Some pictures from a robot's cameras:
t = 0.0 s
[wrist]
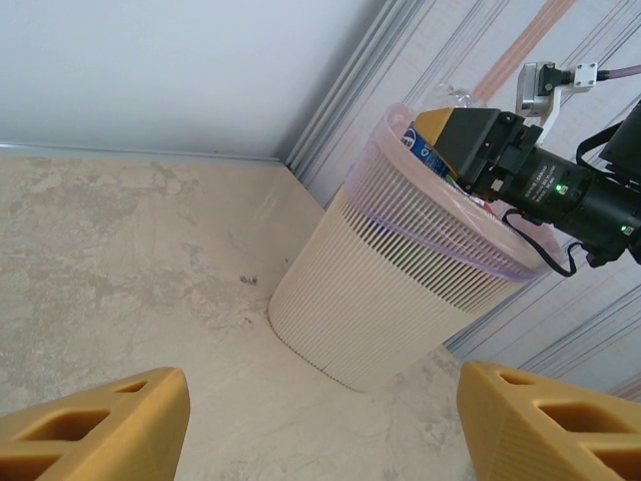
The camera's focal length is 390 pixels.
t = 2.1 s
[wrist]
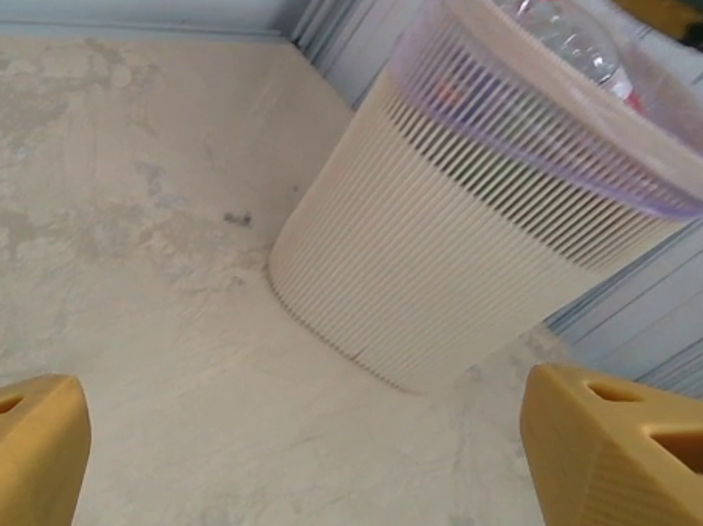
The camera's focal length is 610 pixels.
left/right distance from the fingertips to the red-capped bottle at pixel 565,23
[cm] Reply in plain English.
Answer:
Roughly 16.5 cm right for the red-capped bottle at pixel 565,23.
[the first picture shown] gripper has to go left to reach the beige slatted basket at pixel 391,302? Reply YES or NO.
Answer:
NO
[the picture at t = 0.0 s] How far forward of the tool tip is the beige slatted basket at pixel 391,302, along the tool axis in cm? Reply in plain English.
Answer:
About 30.1 cm.
